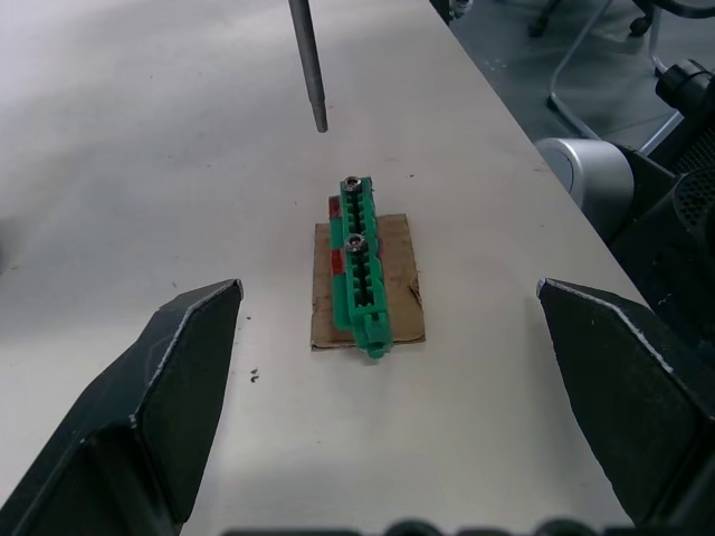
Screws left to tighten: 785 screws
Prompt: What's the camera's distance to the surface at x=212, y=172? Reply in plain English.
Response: It's roughly 15.5 cm from the lens.

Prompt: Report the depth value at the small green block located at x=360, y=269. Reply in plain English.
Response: Approximately 10.9 cm.

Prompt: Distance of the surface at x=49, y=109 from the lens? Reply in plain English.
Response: That's 19.3 cm.

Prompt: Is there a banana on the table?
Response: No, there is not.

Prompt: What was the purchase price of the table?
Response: The purchase price of the table cannot be determined from the photo.

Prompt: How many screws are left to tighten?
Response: There are 785 screws left to tighten.

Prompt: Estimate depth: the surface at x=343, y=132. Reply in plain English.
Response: Estimated at 16.2 cm.

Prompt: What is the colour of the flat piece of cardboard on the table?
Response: The flat piece of cardboard is brown.

